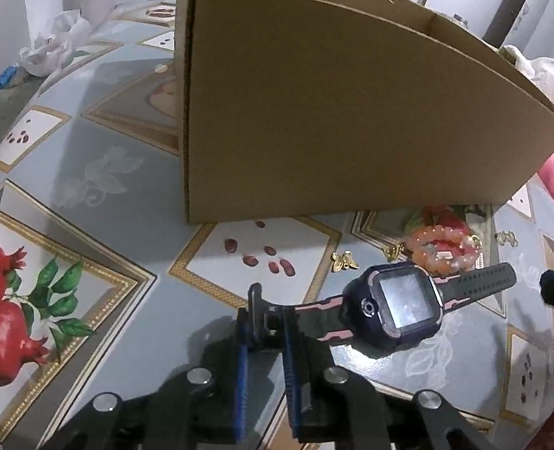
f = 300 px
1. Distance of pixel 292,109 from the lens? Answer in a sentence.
In camera coordinates, pixel 292,109 has a depth of 10.6 cm.
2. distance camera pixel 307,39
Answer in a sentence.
Along the camera's viewing axis, pixel 307,39 is 8.3 cm out.
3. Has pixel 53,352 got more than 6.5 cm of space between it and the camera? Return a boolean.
true
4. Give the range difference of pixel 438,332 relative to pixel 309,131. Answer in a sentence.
Taking pixel 309,131 as the reference, pixel 438,332 is farther away by 2.9 cm.
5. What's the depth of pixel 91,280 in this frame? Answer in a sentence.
From the lens, pixel 91,280 is about 12.2 cm away.
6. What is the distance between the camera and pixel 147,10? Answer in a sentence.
The distance between the lens and pixel 147,10 is 37.0 cm.
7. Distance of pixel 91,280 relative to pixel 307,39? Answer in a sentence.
Pixel 91,280 lies at a distance from pixel 307,39 of about 13.4 cm.
